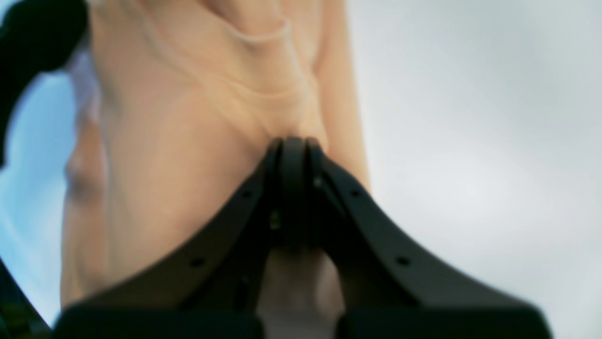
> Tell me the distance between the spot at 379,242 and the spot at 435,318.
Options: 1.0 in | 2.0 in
1.0 in
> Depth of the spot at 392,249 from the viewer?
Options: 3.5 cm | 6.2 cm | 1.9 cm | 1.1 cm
6.2 cm
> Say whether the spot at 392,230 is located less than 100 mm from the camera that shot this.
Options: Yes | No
Yes
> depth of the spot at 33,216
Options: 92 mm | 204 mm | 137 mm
204 mm
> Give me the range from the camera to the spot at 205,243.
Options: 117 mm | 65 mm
65 mm
